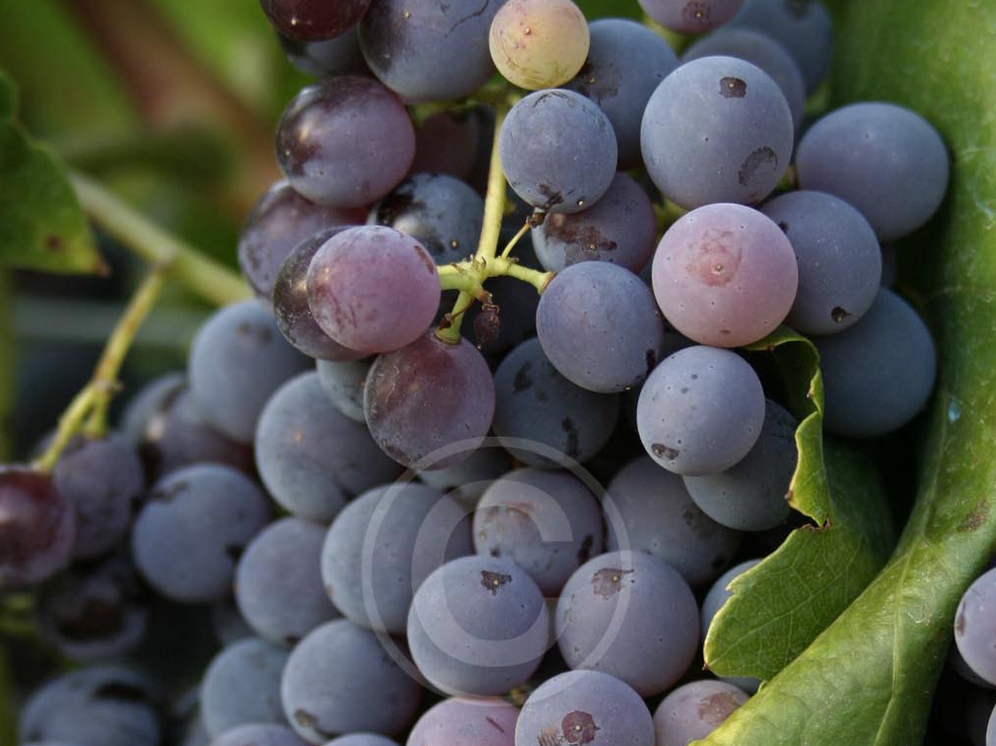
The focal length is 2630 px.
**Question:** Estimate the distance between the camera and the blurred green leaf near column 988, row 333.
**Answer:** 24.9 cm

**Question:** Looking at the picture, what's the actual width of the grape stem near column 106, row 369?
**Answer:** 0.3 cm

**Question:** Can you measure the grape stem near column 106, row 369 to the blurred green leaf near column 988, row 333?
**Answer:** 9.9 cm

